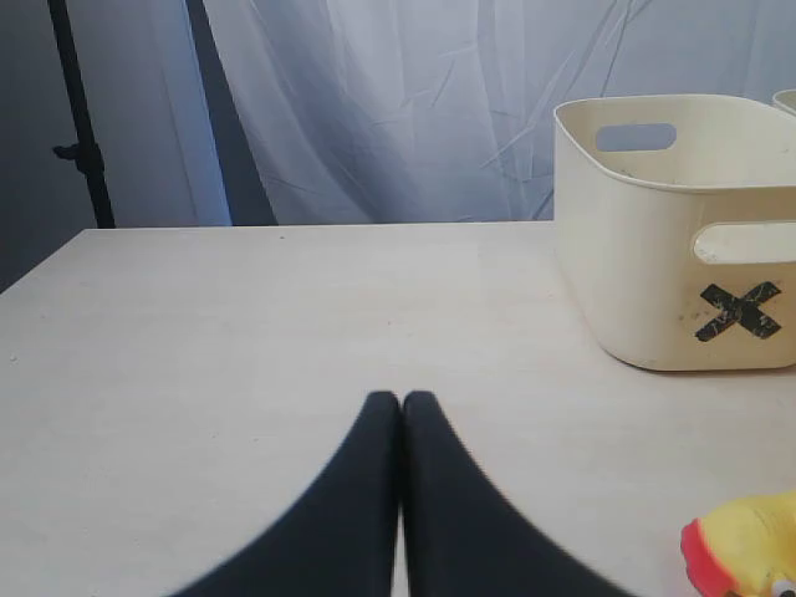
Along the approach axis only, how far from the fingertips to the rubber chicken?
11.7 cm

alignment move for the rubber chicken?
right by 15.4 cm, down by 14.4 cm

